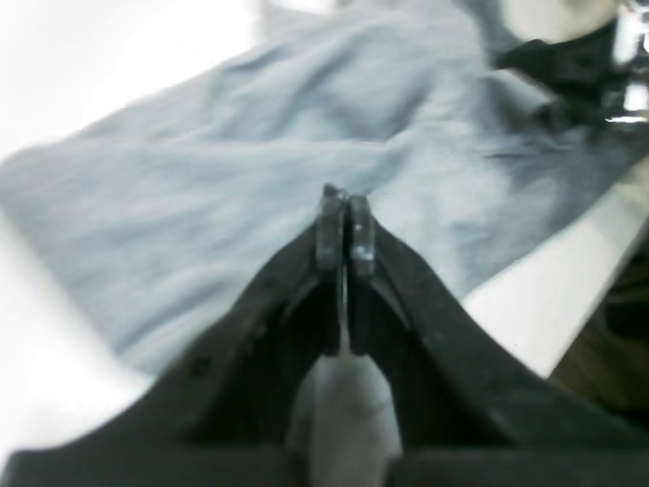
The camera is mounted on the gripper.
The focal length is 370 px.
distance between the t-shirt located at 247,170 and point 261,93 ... 2.0 inches
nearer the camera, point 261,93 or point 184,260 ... point 184,260
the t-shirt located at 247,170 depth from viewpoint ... 8.0 inches
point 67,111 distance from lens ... 7.4 inches
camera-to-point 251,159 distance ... 8.1 inches
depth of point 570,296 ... 10.3 inches
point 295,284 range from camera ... 3.2 inches
